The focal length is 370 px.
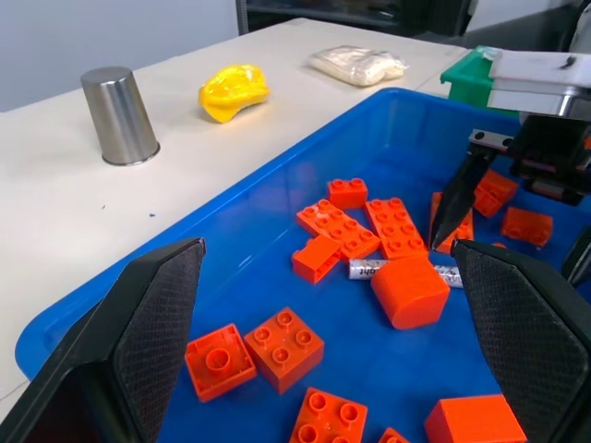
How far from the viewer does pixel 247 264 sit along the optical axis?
25.7 centimetres

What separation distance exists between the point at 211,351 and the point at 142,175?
0.233 m

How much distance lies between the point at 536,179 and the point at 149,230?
0.938 feet

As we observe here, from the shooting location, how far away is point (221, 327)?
0.221 m

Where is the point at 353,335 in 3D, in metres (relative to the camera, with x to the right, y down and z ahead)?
(0.035, 0.067, 0.216)

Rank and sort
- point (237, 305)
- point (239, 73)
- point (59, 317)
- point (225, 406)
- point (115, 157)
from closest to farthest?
point (59, 317), point (225, 406), point (237, 305), point (115, 157), point (239, 73)

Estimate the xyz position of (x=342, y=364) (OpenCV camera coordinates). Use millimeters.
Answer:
(26, 79, 203)

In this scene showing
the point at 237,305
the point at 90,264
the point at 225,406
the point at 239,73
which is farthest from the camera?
the point at 239,73

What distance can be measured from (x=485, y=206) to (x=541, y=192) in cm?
5.4

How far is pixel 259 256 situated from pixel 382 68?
1.289 ft

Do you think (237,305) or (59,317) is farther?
(237,305)

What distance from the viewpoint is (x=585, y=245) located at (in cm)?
19.0

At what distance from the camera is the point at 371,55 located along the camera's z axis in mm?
546

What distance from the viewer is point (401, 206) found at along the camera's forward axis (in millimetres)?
291

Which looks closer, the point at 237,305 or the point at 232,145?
the point at 237,305

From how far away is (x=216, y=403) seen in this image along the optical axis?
0.618 ft

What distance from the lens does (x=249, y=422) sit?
181 millimetres

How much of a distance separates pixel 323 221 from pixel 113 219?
7.19 inches

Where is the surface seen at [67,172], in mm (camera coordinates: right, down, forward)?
(-234, -53, 371)

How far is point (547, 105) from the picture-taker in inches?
6.35

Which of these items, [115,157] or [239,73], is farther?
[239,73]

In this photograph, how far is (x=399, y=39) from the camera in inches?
28.48

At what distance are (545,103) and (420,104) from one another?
19.1 cm
